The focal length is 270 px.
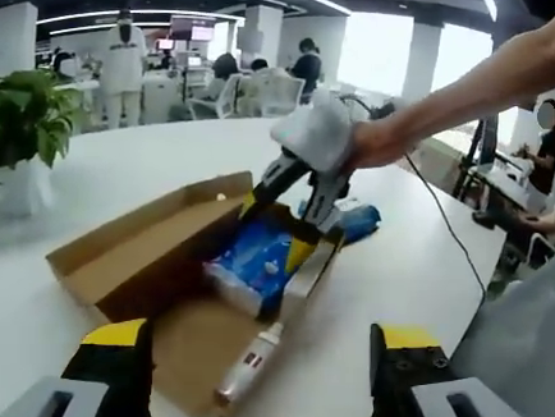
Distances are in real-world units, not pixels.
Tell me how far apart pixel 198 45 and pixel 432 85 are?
4.16 metres

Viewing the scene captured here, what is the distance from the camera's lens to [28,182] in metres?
0.36

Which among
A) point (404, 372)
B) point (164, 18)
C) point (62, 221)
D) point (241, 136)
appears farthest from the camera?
point (164, 18)

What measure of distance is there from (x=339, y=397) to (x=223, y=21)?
746.6 centimetres

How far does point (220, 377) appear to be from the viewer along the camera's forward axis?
24.3 centimetres

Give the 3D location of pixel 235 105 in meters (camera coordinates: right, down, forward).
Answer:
(-0.537, -1.377, 3.413)

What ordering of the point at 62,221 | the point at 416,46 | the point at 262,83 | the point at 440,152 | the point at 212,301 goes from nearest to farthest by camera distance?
the point at 212,301
the point at 62,221
the point at 440,152
the point at 262,83
the point at 416,46

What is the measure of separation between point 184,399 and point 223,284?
15.3 cm

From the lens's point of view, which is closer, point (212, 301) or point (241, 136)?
point (212, 301)

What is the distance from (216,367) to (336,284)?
0.735ft

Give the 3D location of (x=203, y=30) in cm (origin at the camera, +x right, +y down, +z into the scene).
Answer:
(-90.9, -234.3, 289.8)

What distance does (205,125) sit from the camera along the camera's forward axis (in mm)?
1059

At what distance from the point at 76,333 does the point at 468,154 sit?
1.30 meters

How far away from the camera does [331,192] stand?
0.30m

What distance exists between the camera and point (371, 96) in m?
4.97

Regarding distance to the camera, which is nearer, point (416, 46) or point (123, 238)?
point (123, 238)

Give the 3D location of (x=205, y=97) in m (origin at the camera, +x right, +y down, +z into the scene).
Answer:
(-0.806, -1.269, 2.841)

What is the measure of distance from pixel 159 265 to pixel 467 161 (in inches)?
44.95

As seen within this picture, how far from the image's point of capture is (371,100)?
4.95m

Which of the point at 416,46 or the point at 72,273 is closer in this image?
the point at 72,273

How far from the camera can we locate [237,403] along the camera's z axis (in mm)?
223

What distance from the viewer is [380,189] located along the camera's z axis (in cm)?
75.3

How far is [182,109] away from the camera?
2973mm
